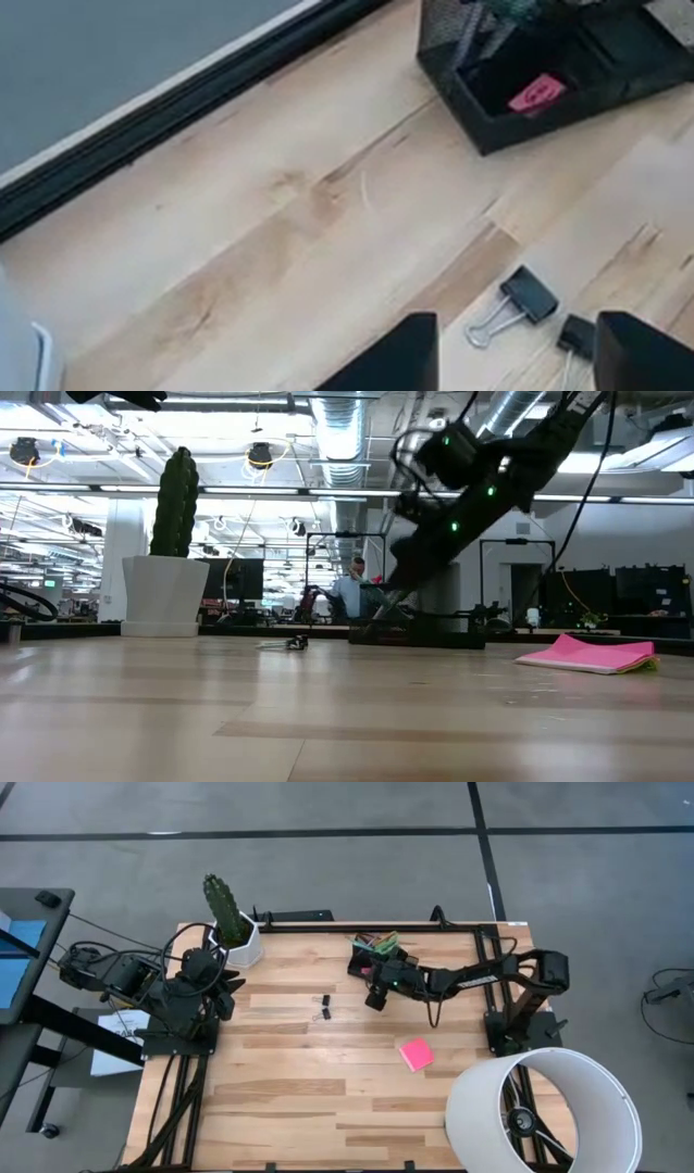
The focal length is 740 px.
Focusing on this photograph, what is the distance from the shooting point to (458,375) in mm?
417

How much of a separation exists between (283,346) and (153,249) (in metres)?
0.10

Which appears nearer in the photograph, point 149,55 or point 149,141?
point 149,141

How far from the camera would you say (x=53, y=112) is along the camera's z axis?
164.4cm

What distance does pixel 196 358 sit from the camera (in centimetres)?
42.5

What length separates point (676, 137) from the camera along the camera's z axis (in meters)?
0.52

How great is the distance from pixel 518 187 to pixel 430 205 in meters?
0.06

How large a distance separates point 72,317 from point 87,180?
93 mm

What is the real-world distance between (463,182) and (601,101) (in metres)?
0.13

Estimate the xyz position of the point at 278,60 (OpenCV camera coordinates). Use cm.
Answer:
(-4.7, -9.8, 55.4)

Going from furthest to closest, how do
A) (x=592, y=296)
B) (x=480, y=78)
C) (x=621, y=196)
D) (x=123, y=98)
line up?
(x=123, y=98) → (x=480, y=78) → (x=621, y=196) → (x=592, y=296)

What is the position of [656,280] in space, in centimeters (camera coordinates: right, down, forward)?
(20.0, 5.5, 45.3)

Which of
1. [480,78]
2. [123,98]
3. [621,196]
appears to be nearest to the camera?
[621,196]

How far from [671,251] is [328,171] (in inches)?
9.30

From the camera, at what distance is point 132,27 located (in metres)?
1.80

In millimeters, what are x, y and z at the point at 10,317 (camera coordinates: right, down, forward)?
(-144, 53, 340)

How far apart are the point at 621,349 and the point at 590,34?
0.51 meters

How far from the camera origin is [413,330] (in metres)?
0.10

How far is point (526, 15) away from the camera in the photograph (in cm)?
52.8

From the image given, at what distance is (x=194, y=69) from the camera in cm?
54.0

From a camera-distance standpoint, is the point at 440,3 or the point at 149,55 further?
the point at 149,55

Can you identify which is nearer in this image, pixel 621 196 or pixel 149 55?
pixel 621 196

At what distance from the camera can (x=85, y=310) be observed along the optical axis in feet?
1.45
